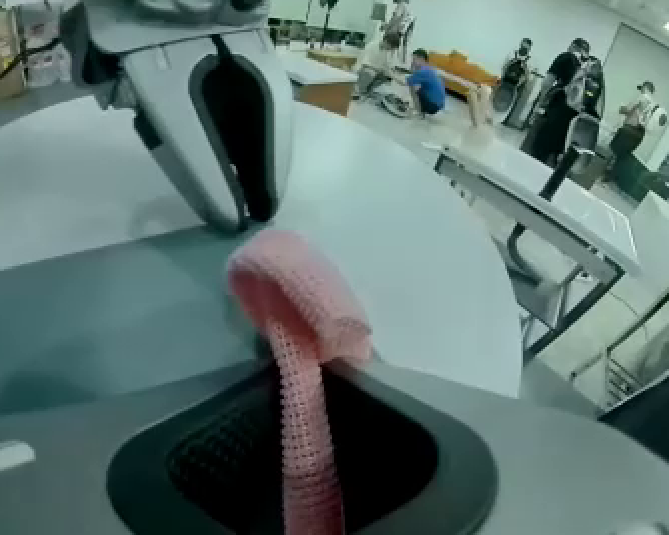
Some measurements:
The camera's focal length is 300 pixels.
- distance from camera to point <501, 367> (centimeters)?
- about 16.2 centimeters
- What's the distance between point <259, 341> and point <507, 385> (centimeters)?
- about 13.6 centimeters
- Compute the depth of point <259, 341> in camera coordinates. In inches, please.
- about 5.0 inches
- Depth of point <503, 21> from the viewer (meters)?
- about 4.134 meters
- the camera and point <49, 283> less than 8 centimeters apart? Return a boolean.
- false
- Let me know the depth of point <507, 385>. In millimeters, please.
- about 158 millimeters
